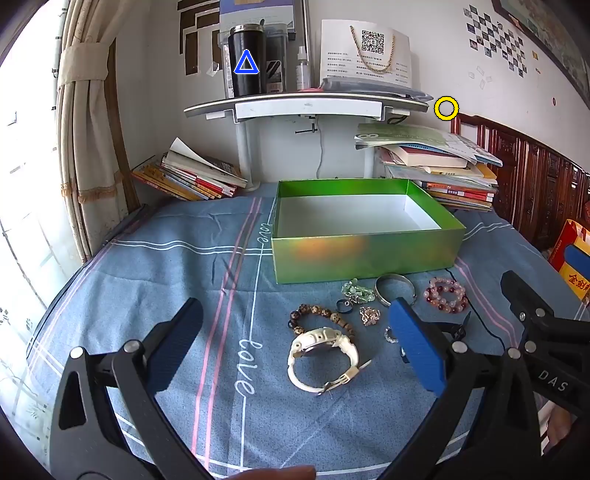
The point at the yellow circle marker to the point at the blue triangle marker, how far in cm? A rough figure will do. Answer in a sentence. The estimated distance from the point at the blue triangle marker to the point at the yellow circle marker is 64 cm.
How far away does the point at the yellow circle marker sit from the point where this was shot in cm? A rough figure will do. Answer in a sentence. The point at the yellow circle marker is at a depth of 54 cm.
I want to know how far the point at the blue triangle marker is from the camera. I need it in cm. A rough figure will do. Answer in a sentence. The distance between the lens and the point at the blue triangle marker is 32 cm.
